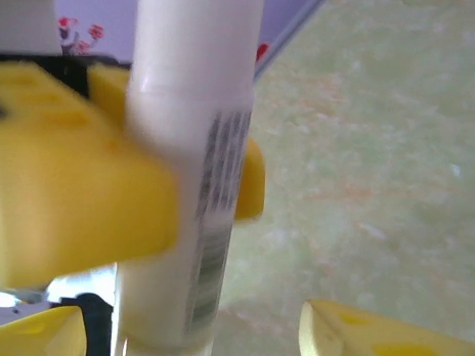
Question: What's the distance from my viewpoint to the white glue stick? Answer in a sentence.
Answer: The depth at the white glue stick is 0.068 metres.

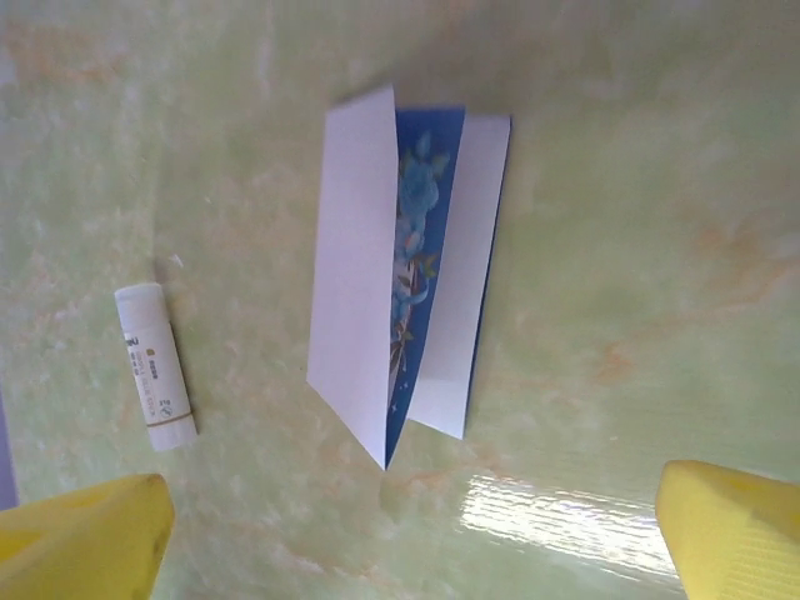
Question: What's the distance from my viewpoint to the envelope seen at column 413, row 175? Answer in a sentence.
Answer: The depth at the envelope is 0.172 metres.

